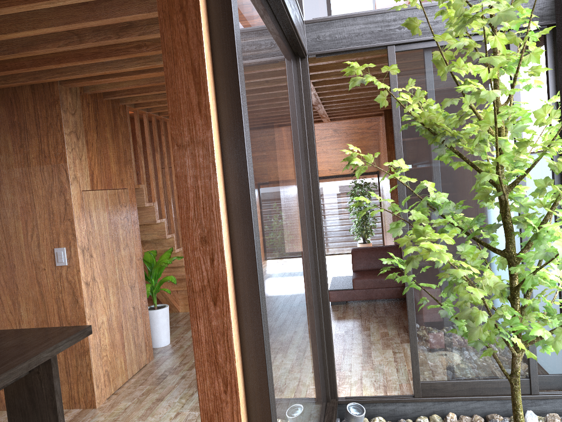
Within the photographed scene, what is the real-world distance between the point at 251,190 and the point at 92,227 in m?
2.82

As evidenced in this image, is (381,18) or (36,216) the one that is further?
(36,216)

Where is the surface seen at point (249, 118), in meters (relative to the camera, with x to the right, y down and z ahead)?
(-0.13, -0.30, 1.55)

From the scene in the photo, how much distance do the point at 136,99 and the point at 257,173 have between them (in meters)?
2.97

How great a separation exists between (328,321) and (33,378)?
184cm

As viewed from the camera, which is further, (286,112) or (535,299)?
(286,112)

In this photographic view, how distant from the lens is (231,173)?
1155 mm

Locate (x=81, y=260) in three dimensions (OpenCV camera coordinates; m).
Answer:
(-1.47, 0.33, 3.45)

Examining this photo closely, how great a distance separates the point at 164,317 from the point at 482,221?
136 inches

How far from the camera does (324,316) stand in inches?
127

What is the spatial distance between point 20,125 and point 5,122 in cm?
11

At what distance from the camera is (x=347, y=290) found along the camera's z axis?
5709 millimetres

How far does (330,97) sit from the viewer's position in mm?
5059

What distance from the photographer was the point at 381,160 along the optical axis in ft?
26.5

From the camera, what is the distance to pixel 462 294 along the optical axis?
1.81 meters

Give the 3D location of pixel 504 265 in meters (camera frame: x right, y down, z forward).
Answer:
(0.98, 0.24, 2.21)

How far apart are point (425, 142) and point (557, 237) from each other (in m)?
1.15

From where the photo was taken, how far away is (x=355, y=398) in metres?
3.25

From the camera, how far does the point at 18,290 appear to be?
138 inches

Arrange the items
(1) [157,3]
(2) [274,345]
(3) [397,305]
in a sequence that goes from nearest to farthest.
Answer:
(1) [157,3], (2) [274,345], (3) [397,305]

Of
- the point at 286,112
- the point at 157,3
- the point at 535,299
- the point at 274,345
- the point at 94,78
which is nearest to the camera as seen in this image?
the point at 157,3

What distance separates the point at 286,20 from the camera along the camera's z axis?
2.37 metres
